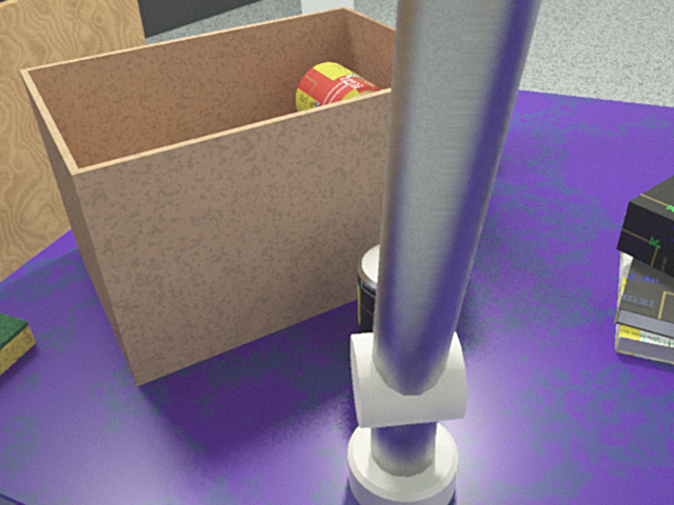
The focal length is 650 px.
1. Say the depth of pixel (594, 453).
around 519 mm
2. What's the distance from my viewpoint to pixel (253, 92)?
around 787 mm
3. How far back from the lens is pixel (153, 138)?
around 752 mm
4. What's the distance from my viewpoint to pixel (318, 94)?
around 719 mm
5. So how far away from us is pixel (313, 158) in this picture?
around 565 mm
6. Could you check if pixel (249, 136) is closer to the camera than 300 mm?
nope
